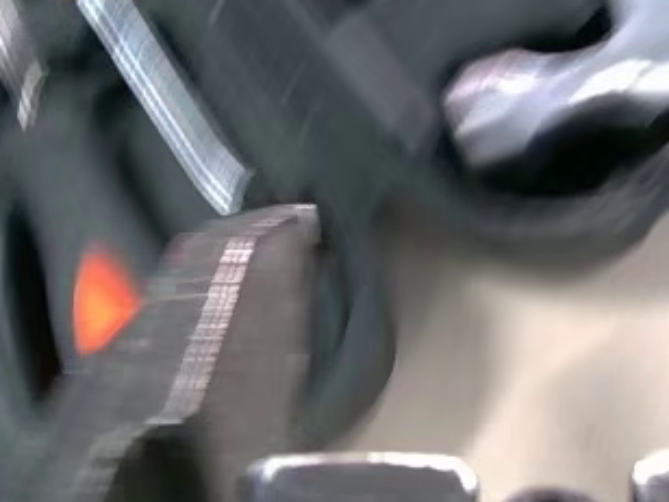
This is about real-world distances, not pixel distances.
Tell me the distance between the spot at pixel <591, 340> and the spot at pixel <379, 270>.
0.042 metres
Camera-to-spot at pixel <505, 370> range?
0.152 metres
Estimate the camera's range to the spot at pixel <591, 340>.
0.149 metres
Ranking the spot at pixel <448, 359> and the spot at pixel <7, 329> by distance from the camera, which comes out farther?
the spot at pixel <7, 329>
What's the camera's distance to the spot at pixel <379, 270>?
0.165 metres
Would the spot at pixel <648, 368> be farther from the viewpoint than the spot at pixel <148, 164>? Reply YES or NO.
NO
